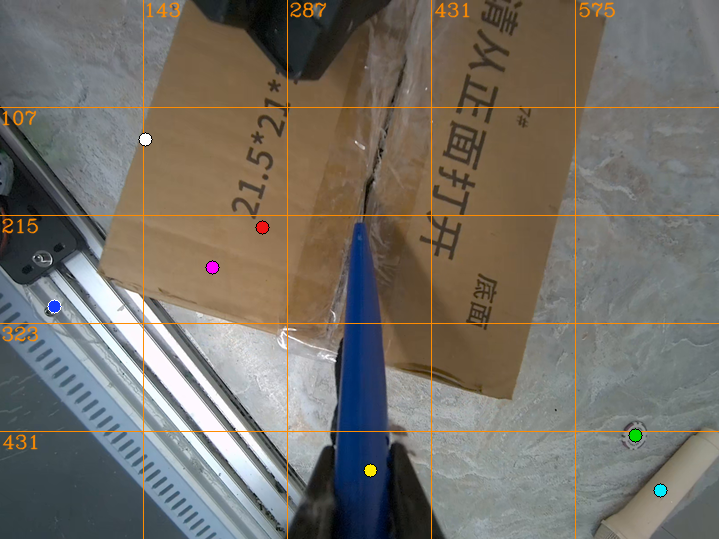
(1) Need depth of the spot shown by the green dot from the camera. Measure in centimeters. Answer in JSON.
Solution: {"answer_cm": 42.9}
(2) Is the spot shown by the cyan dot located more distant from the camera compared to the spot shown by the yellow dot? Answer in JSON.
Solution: {"answer": true}
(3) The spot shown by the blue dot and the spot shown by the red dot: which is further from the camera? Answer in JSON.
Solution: {"answer": "spot shown by the blue dot"}
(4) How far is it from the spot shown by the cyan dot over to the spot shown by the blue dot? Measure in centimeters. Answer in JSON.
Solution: {"answer_cm": 79.4}
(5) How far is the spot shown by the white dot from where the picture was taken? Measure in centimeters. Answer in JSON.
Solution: {"answer_cm": 13.7}
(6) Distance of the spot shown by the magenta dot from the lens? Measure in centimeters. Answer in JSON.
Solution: {"answer_cm": 14.1}
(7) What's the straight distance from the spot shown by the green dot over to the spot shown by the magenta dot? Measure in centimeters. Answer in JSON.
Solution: {"answer_cm": 59.8}
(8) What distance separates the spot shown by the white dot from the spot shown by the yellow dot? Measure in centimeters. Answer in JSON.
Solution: {"answer_cm": 15.5}
